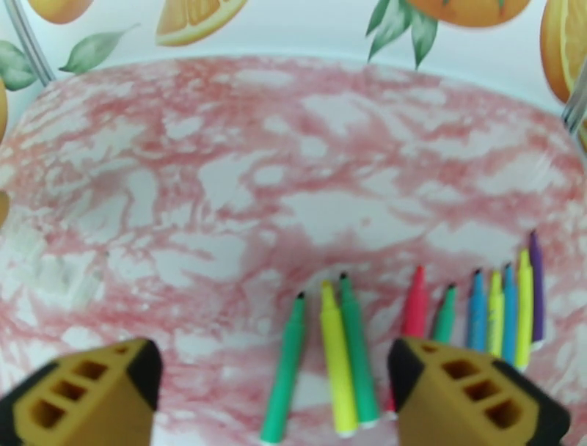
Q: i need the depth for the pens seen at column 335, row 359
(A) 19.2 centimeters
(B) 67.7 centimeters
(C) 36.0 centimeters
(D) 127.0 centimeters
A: A
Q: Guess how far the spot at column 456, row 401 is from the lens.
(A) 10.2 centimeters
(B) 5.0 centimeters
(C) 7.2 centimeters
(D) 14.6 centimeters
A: B
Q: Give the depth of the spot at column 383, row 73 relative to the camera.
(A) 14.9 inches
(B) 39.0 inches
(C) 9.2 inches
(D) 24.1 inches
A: A
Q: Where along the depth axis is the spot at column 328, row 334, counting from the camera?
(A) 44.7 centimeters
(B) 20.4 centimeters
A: B
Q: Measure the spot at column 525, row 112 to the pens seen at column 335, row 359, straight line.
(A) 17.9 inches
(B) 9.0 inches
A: A
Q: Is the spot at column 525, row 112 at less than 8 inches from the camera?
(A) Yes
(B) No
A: B
